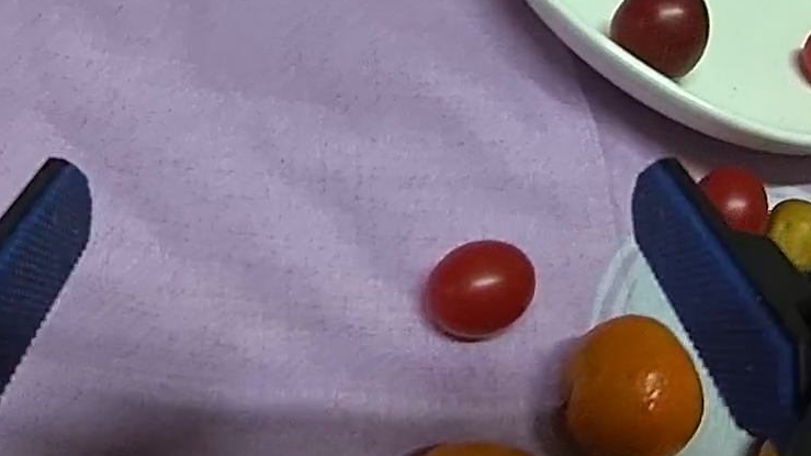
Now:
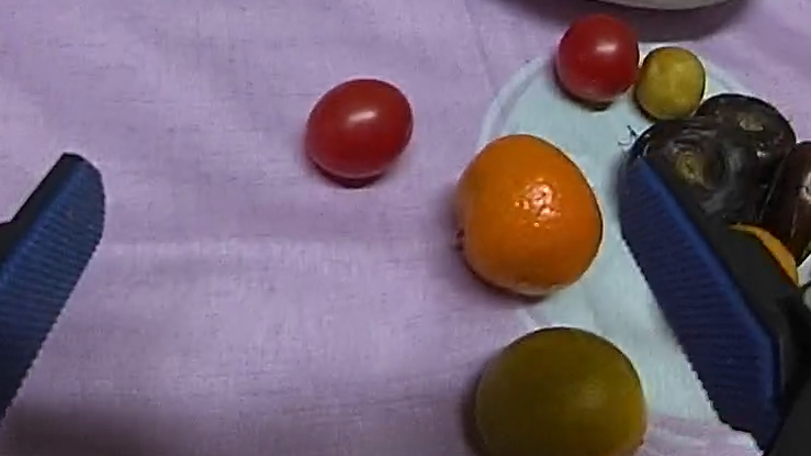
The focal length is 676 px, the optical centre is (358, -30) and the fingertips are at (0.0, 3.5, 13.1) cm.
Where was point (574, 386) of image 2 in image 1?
out of view
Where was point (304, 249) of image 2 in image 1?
[410, 407]
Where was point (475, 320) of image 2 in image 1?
out of view
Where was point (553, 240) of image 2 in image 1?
[655, 422]
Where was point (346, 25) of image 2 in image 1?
[479, 165]
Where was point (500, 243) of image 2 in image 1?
[604, 421]
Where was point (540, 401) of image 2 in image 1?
out of view
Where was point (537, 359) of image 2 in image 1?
out of view
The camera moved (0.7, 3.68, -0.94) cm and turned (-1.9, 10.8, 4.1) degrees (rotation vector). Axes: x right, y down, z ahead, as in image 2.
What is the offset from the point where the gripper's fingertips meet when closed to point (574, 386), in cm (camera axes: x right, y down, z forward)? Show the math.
Same point in image 1: out of view, so can't triangulate
Estimated depth ≈ 11.8 cm
Right of the camera ≈ 4.6 cm
Down from the camera ≈ 8.8 cm
From the fingertips = (right, down, depth) - fingertips = (4.6, 8.8, 11.8) - (0.0, 3.5, 13.1) = (4.6, 5.3, -1.3) cm
Between the fingers? no
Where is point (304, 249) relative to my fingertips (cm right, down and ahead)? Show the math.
Same point in image 1: (410, 407)
Lens distortion: too large to triangulate
Estimated depth ≈ 16.5 cm
Right of the camera ≈ -1.4 cm
Down from the camera ≈ 7.3 cm
From the fingertips = (right, down, depth) - fingertips = (-1.4, 7.3, 16.5) - (0.0, 3.5, 13.1) = (-1.4, 3.8, 3.4) cm
Between the fingers? no
